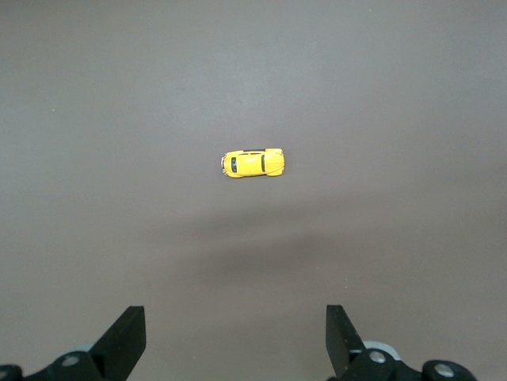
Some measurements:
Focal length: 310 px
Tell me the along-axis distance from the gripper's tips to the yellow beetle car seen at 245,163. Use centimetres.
36.6
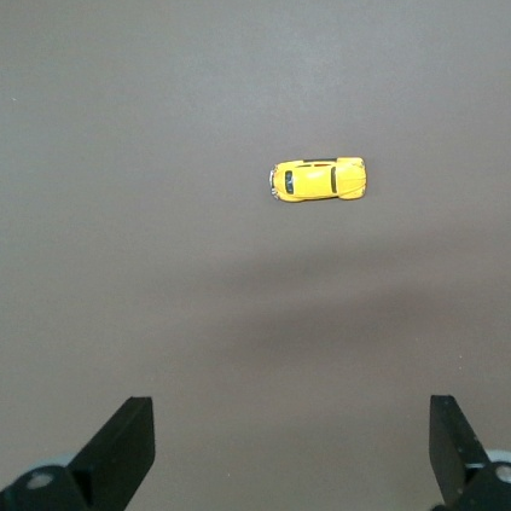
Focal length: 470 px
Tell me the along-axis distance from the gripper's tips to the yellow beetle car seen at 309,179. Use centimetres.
36.7
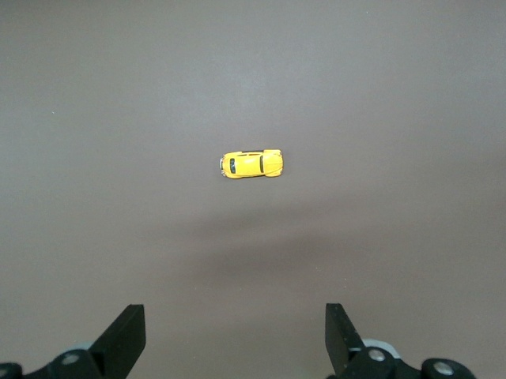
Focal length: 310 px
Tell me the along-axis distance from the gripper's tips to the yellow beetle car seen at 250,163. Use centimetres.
36.7
